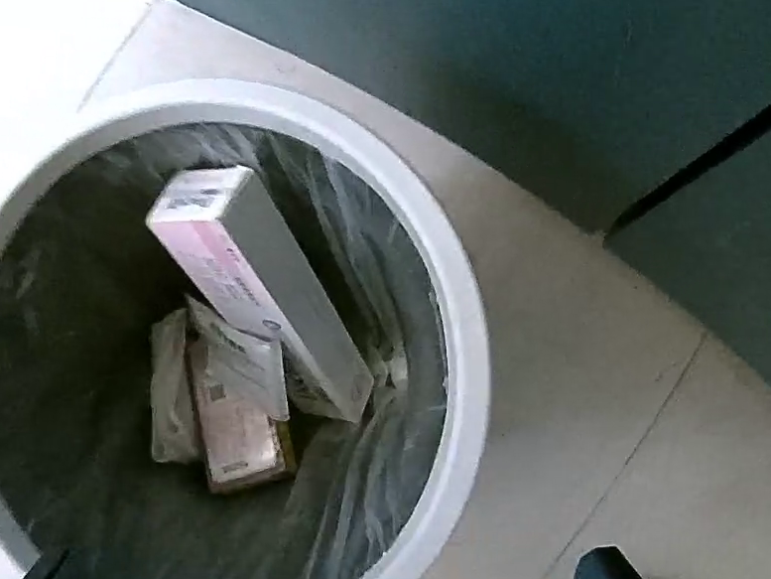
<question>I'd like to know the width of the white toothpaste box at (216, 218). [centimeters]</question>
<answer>5.2 cm</answer>
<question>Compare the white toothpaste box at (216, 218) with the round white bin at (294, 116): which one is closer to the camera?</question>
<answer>The round white bin</answer>
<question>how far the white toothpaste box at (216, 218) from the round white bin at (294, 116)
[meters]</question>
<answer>0.058 m</answer>
